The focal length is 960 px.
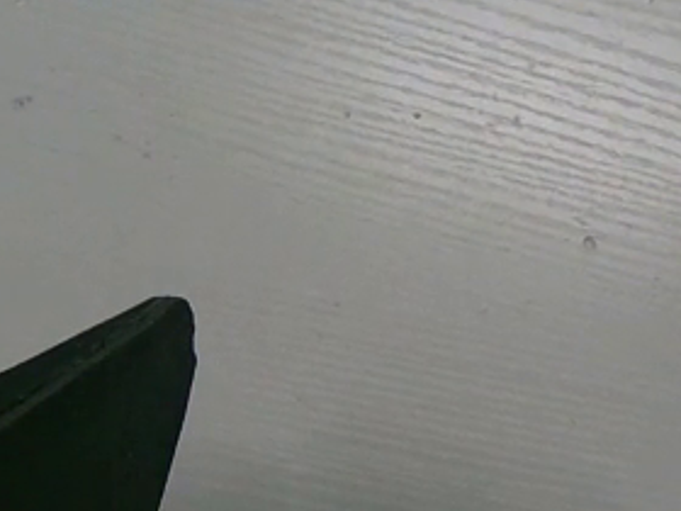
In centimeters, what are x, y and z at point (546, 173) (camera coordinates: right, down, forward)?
(6.2, -2.4, 28.1)

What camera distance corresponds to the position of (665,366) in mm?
277

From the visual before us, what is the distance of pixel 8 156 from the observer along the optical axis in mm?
289

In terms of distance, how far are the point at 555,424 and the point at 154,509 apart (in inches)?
6.37

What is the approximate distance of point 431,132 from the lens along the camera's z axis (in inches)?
11.16

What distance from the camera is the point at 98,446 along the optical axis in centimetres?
12.4

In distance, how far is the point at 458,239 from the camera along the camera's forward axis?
28.2cm

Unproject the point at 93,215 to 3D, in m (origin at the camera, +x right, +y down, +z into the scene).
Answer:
(-0.070, -0.012, 0.287)

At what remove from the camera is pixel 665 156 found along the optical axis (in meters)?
0.280

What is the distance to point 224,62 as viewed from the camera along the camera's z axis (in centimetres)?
28.8

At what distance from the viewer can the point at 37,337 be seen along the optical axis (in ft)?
0.938

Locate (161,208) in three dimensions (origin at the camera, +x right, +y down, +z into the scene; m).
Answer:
(-0.051, -0.014, 0.286)

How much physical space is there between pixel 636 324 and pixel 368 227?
0.085 metres

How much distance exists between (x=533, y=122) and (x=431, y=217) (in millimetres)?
42

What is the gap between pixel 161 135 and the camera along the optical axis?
0.287m

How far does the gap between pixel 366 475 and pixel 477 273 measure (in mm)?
67

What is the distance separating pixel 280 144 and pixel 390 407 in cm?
8.3

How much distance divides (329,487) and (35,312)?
0.097 m
